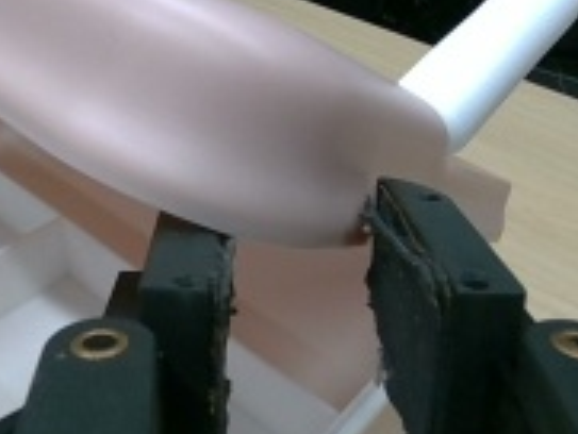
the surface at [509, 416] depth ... 76 mm
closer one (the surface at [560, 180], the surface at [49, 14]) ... the surface at [49, 14]
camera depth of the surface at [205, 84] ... 86 mm
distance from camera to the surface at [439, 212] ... 93 mm
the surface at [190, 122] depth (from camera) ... 87 mm
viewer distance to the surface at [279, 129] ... 88 mm
